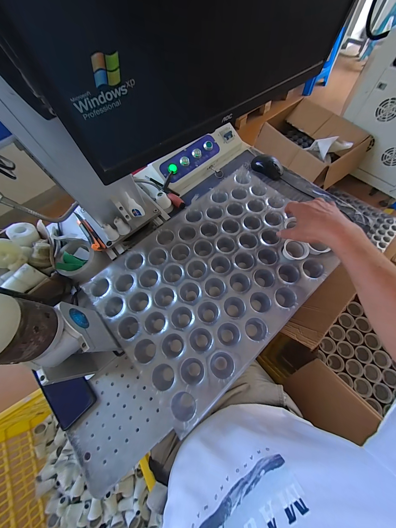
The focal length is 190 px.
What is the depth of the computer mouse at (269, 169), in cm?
60.5
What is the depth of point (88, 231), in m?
0.475
